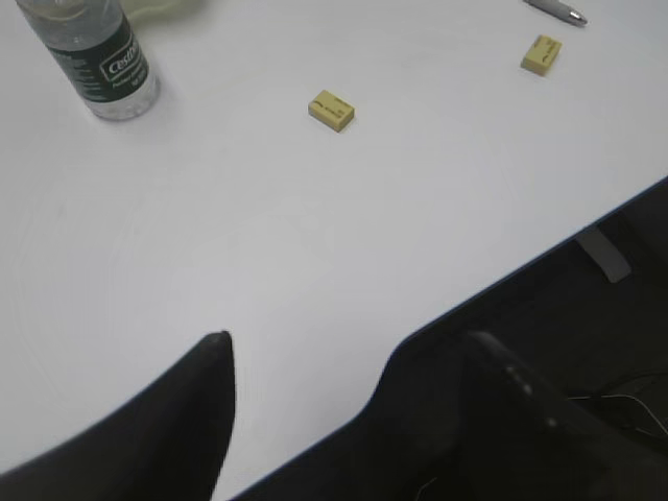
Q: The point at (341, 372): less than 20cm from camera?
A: No.
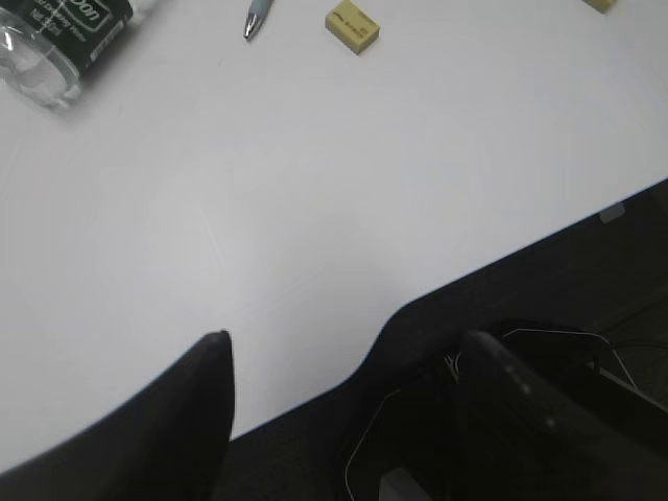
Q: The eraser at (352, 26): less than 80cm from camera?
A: Yes.
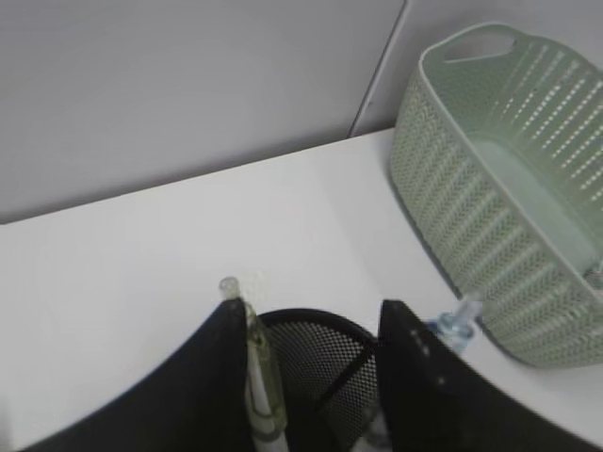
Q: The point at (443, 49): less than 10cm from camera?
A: No.
